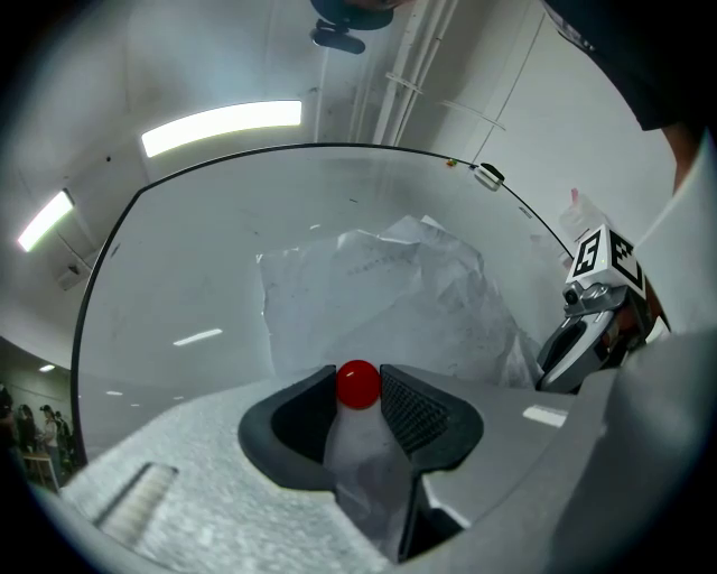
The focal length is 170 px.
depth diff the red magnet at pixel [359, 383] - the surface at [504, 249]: -13.2 cm
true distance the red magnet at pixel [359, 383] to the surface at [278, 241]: 15.0 cm
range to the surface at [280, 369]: 10.2 cm
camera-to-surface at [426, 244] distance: 16.7 cm
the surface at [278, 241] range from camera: 16.1 cm
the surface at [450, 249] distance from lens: 16.1 cm
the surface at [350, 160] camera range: 31.1 cm
